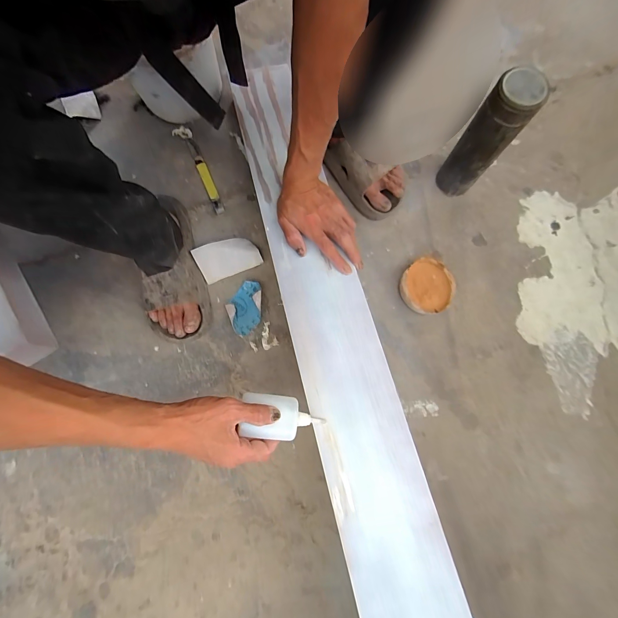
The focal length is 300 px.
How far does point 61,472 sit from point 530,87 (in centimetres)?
92.6

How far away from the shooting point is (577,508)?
49.1 cm

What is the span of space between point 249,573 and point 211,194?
0.667 m

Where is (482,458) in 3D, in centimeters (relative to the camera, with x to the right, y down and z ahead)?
(29.3, 25.3, 51.4)

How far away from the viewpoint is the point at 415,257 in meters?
0.578

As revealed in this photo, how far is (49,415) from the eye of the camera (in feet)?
0.827

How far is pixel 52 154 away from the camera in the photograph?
24.3 centimetres

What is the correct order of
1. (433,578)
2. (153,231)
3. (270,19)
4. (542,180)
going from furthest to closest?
(270,19) > (542,180) > (153,231) > (433,578)

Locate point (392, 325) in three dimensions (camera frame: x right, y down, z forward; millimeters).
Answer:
(155, 30, 565)

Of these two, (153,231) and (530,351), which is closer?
(153,231)

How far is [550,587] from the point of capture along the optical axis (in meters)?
0.472

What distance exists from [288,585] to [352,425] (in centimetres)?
32.1

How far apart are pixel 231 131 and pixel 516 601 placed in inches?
37.45

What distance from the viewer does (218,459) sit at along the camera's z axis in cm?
31.8

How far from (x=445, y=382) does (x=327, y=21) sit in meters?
0.523

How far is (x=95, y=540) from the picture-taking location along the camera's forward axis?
502 mm

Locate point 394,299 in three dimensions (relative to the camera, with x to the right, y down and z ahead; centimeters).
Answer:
(16.2, -1.8, 57.3)

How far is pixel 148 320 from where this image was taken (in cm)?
54.4

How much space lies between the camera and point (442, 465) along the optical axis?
1.679 ft

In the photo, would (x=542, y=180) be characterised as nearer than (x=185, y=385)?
No

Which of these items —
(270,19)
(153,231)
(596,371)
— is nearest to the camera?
(153,231)

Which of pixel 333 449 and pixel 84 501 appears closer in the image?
pixel 333 449

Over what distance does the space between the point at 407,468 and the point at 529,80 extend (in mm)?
534
